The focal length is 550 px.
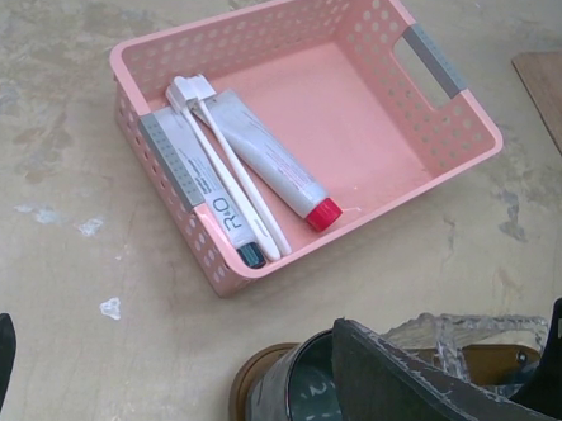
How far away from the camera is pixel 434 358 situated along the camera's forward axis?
14.56 inches

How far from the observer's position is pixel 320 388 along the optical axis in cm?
33.2

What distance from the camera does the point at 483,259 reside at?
570mm

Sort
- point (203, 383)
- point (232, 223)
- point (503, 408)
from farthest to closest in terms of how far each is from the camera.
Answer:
point (232, 223)
point (203, 383)
point (503, 408)

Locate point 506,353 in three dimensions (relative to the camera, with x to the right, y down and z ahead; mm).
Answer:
(188, 122, 490)

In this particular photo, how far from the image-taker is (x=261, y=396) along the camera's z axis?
34.8 centimetres

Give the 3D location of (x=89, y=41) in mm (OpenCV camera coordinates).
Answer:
(-181, -160, 503)

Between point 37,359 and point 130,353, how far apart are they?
0.221 ft

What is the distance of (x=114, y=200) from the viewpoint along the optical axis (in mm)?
444

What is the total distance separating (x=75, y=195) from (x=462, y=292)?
0.366 m

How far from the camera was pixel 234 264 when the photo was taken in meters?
0.370

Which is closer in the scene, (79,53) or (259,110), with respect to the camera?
(79,53)

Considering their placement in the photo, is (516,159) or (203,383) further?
(516,159)

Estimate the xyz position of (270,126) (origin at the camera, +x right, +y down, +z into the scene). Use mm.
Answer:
(-12, -81, 536)

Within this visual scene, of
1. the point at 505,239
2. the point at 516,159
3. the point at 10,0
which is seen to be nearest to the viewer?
the point at 10,0

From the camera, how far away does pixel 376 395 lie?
113 millimetres

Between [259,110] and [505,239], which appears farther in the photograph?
[505,239]

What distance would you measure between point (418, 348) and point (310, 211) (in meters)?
0.153

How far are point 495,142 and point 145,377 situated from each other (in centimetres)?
36.1

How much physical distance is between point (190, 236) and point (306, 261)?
11.2 cm

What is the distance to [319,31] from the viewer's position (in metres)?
0.577

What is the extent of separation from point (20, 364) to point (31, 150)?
0.582 feet

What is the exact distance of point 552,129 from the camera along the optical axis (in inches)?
27.06
